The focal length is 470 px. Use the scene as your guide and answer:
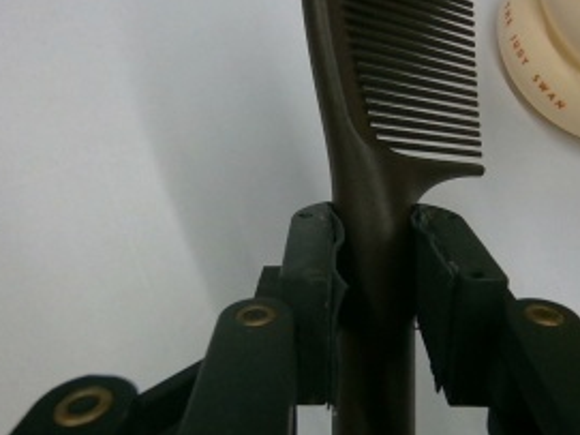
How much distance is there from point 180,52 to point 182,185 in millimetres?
60

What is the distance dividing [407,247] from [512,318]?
2.9 cm

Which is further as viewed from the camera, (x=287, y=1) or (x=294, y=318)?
(x=287, y=1)

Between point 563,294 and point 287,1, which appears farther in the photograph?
point 287,1

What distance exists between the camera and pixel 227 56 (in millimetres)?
199

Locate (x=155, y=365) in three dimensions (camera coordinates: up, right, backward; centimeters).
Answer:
(-4.9, -4.4, -16.0)

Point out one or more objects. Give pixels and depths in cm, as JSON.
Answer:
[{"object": "comb", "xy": [397, 78], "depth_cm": 8.9}]

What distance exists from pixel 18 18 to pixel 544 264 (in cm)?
23.5

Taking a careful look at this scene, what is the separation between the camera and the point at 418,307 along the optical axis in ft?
0.290

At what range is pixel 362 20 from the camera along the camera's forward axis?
89 millimetres

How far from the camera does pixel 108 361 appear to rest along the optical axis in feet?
0.524

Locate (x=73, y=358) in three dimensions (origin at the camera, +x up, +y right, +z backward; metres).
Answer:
(-0.046, -0.070, -0.160)

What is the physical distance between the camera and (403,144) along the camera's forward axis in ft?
0.288

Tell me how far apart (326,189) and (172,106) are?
70 millimetres

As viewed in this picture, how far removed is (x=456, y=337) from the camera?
0.232ft

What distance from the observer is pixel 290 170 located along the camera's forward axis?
0.606 ft

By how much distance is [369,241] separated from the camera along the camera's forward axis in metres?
0.089

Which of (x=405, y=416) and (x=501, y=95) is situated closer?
(x=405, y=416)
